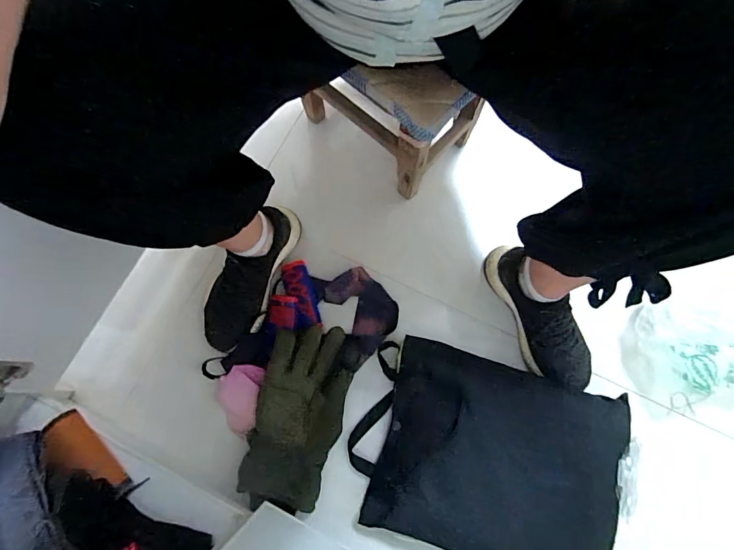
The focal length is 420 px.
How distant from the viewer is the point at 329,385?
62.6 centimetres

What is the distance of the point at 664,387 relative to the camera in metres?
0.628

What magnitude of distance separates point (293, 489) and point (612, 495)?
0.428 metres

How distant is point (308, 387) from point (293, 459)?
0.099m

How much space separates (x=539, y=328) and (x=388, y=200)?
349mm

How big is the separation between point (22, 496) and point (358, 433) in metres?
0.401

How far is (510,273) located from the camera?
63.0 cm

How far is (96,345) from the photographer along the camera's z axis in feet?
2.207

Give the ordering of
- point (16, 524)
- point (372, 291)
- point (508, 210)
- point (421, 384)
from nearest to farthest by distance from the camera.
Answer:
1. point (16, 524)
2. point (421, 384)
3. point (372, 291)
4. point (508, 210)

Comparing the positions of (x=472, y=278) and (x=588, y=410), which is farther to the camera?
(x=472, y=278)

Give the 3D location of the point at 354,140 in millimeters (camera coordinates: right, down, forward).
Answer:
(-23, -258, 796)

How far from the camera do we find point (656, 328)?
622 millimetres

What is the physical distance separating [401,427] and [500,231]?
41.2 cm

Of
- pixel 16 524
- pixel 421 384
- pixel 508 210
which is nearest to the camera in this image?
pixel 16 524

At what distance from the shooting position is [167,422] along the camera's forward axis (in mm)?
650

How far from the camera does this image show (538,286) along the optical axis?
59.0 centimetres

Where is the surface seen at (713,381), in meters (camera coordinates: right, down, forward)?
(0.492, 0.151, 0.590)

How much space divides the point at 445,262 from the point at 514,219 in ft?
0.500

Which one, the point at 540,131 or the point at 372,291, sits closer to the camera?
the point at 540,131

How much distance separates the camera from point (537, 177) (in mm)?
716

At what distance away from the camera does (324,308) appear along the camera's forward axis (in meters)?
0.671

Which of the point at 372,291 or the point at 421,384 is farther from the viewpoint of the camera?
the point at 372,291

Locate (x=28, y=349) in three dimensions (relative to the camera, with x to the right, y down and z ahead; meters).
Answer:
(-0.424, 0.093, 0.522)
